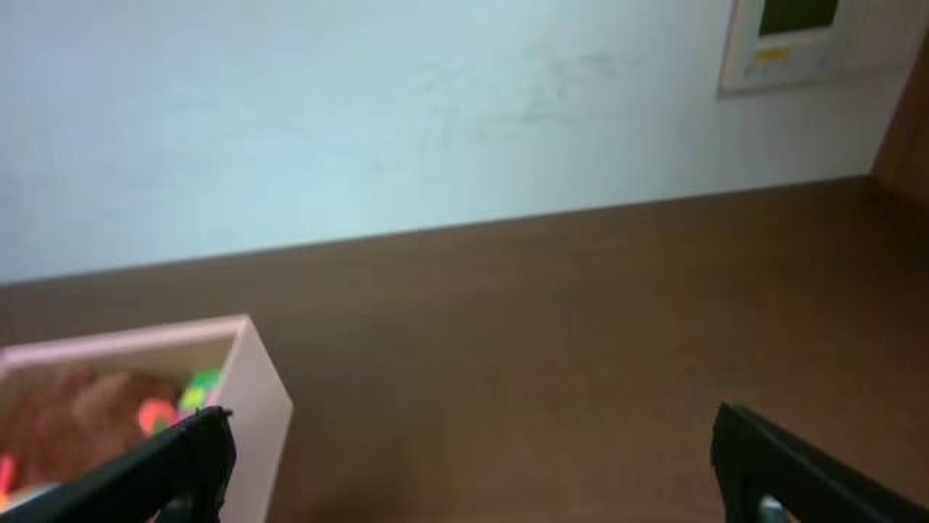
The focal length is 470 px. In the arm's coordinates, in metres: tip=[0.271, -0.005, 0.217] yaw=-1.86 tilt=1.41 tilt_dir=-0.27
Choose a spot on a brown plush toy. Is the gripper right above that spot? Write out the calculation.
Brown plush toy: pixel (68, 427)
Going straight down, the gripper lands: below the image
Error right in the image ≈ -0.277 m
Error up in the image ≈ 0.131 m
Image right, in the arm's axes = (cos(yaw), sin(yaw)) = (cos(-1.86), sin(-1.86)) = (-0.285, -0.958)
Image up, in the arm's axes = (-sin(yaw), cos(yaw)) = (0.958, -0.285)
Move = error right × image right + error up × image up = -0.277 × (-0.285, -0.958) + 0.131 × (0.958, -0.285) = (0.204, 0.228) m
Target = tip + move = (0.271, -0.005) + (0.204, 0.228) = (0.475, 0.223) m
Distance to move = √(0.204² + 0.228²) = 0.306 m
Lined up (within 0.02 m)? 0.306 ≥ 0.02, so no
